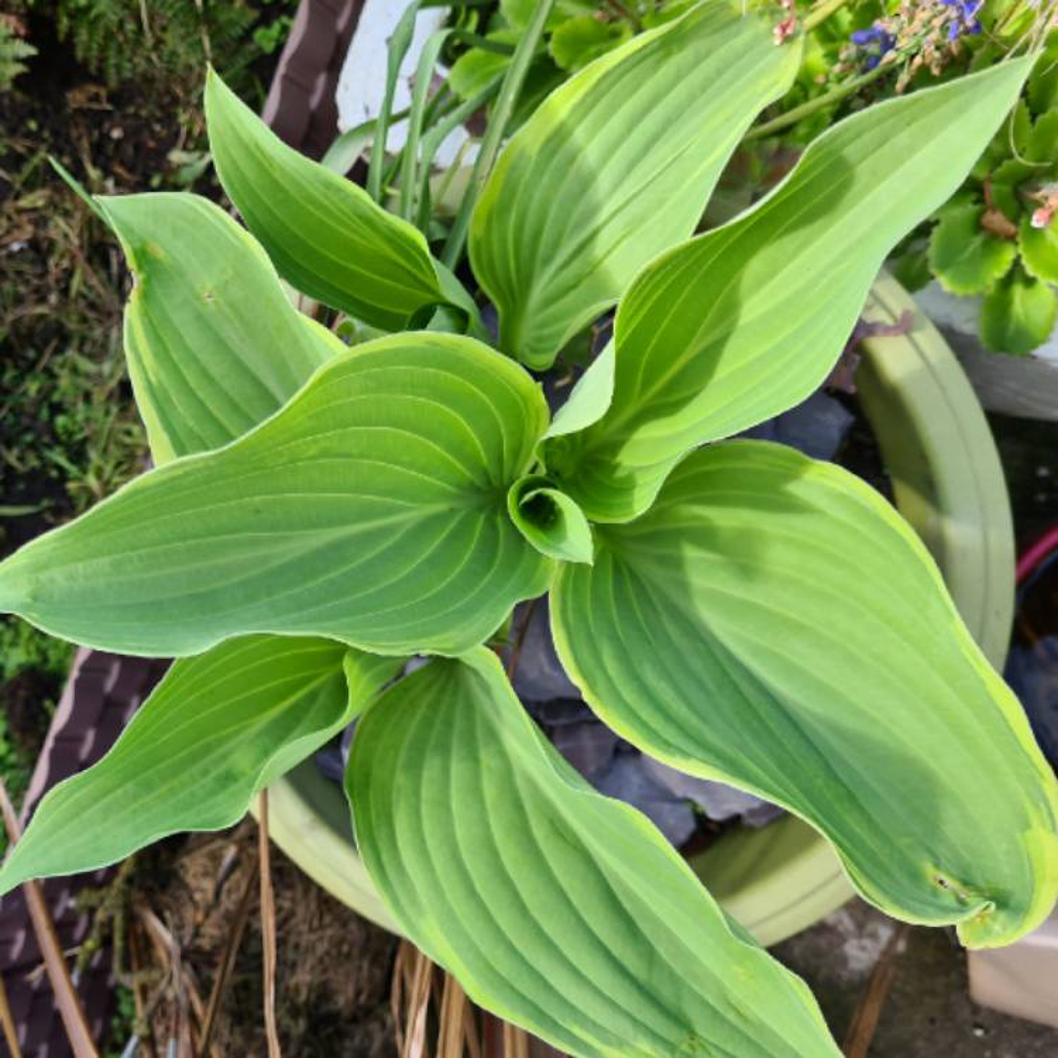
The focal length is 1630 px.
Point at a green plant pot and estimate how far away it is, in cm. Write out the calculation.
Location: (947, 524)
Endpoints: (394, 930), (998, 456)
Size in pixels = √((998 − 394)² + (930 − 456)²) = 768 px
Physical size ≈ 39.2 cm
Distance = focal length × physical size ÷ size in pixels = 1630 × 39.2 ÷ 768 = 83.2 cm
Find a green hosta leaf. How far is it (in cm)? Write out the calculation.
Location: (770, 289)
Endpoints: (572, 493), (1020, 61)
Size in pixels = √((1020 − 572)² + (493 − 61)²) = 622 px
Physical size ≈ 25.6 cm
Distance = focal length × physical size ÷ size in pixels = 1630 × 25.6 ÷ 622 = 67.1 cm
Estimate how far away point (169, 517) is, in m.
0.62
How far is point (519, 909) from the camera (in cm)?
71.8
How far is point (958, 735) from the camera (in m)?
0.68
